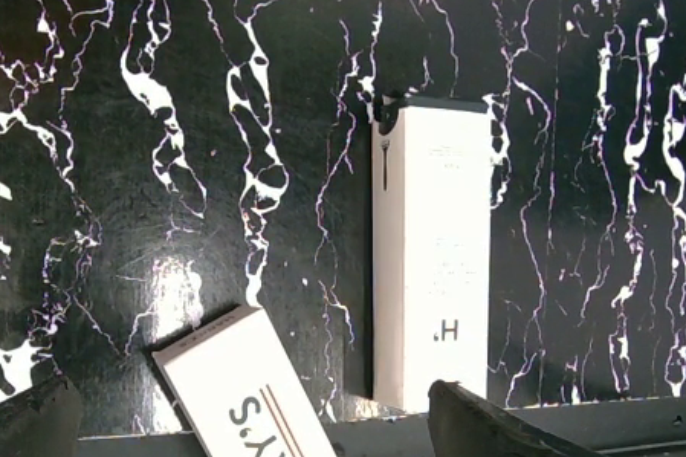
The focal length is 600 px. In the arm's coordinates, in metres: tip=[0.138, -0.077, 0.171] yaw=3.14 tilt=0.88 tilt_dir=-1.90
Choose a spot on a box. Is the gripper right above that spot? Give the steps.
Box: at (229, 375)
Spot straight below the gripper: (143, 336)
Error right in the image ≈ 0.036 m
Error up in the image ≈ -0.016 m
Image right, in the arm's axes = (cos(yaw), sin(yaw)) = (cos(3.14), sin(3.14)) = (-1.000, 0.002)
Image up, in the arm's axes = (-sin(yaw), cos(yaw)) = (-0.002, -1.000)
Move = error right · image right + error up · image up = 0.036 · (-1.000, 0.002) + (-0.016) · (-0.002, -1.000) = (-0.036, 0.016) m
Target = tip + move = (0.138, -0.077) + (-0.036, 0.016) = (0.102, -0.061) m
Distance to move = √((-0.036)² + 0.016²) = 0.039 m
Lined up (within 0.02 m)? 0.039 ≥ 0.02, so no
